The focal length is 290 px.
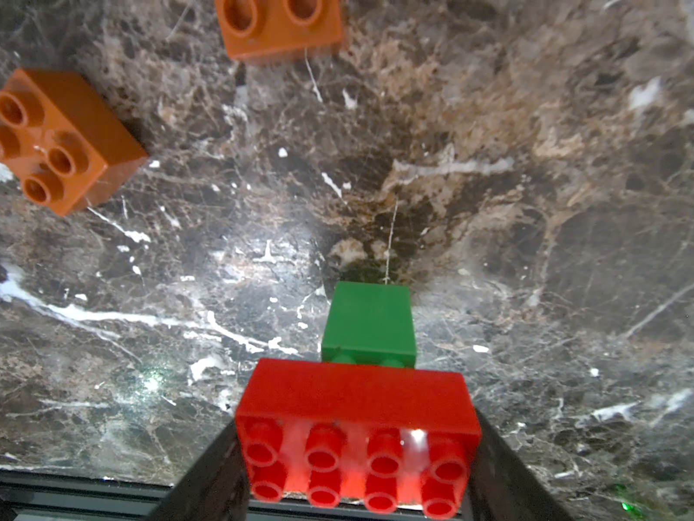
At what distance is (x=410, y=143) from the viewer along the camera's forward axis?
102 mm

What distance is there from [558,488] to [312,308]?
0.635 feet

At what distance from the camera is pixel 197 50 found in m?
0.098

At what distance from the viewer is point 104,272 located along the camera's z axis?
5.63 inches

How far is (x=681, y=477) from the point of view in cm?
16.4

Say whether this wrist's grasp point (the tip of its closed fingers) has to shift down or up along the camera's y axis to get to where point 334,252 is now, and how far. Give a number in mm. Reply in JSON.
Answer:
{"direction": "up", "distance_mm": 53}

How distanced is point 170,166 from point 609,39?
153mm

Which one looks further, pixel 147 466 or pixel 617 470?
pixel 147 466

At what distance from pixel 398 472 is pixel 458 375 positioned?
0.101 ft

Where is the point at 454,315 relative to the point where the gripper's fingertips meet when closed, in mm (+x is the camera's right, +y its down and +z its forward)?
(45, -27, 37)

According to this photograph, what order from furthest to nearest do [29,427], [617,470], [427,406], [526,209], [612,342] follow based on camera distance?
[29,427], [617,470], [612,342], [526,209], [427,406]

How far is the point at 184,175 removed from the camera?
0.384 ft

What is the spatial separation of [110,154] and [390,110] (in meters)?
0.096

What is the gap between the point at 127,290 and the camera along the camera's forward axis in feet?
0.479

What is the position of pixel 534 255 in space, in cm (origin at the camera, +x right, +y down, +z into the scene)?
(7.6, -0.2, 11.5)

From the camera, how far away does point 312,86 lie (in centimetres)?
9.8

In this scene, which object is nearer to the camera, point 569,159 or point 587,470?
point 569,159

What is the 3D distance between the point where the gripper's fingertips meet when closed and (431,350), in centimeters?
6.1

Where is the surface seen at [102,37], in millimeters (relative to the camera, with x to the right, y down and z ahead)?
(-81, -69, 99)

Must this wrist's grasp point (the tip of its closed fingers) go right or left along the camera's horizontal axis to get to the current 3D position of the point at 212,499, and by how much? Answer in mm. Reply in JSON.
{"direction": "left", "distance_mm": 35}

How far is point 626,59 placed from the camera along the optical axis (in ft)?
0.278

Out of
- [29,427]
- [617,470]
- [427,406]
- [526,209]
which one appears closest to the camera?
[427,406]

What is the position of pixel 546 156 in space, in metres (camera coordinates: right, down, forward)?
(0.070, -0.034, 0.099)

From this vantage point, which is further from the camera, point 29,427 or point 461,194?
point 29,427

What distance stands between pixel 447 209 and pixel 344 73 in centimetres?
5.8

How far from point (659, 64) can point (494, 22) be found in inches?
2.05

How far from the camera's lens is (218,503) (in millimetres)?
71
